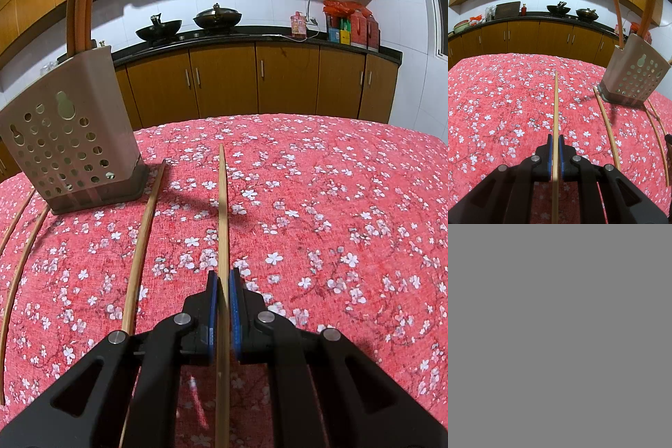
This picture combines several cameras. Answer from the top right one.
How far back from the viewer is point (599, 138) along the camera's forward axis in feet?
0.479

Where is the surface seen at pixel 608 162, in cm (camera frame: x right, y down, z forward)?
(6.8, 6.9, 12.3)

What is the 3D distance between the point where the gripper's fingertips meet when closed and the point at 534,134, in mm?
27

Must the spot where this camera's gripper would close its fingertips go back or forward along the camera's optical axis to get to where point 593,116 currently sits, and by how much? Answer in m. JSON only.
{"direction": "forward", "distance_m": 0.040}

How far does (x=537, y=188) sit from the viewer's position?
90 mm

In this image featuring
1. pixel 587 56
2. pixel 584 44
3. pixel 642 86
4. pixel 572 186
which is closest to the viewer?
pixel 572 186

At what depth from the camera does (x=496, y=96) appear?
0.160m

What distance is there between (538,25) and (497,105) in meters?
1.214

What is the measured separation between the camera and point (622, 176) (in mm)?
56

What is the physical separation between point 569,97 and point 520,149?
4.74 inches

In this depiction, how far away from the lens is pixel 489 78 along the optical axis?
0.614 feet

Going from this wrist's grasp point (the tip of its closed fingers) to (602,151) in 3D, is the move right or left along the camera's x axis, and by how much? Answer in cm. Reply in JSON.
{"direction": "right", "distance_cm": 6.6}

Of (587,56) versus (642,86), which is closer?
(642,86)

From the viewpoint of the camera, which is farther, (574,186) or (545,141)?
(545,141)

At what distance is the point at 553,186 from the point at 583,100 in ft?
0.486

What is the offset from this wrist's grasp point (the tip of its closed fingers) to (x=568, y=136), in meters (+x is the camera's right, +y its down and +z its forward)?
(0.018, -0.003, 0.010)

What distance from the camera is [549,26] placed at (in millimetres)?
898

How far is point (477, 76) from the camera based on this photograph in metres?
0.187

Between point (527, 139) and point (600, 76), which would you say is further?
point (600, 76)

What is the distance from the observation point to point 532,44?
1053 mm

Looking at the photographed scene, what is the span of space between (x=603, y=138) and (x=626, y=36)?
7.284 ft

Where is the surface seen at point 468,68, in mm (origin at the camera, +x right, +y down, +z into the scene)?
(-264, -129, 204)

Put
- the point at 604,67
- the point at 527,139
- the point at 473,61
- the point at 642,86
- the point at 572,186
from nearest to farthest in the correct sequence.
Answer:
the point at 572,186, the point at 527,139, the point at 642,86, the point at 473,61, the point at 604,67

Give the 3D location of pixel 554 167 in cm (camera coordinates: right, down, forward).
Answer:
(-0.5, 5.7, 9.8)

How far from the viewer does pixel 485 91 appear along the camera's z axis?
16.1cm

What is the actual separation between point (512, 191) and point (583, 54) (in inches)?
56.83

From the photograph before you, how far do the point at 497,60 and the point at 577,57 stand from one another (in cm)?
121.9
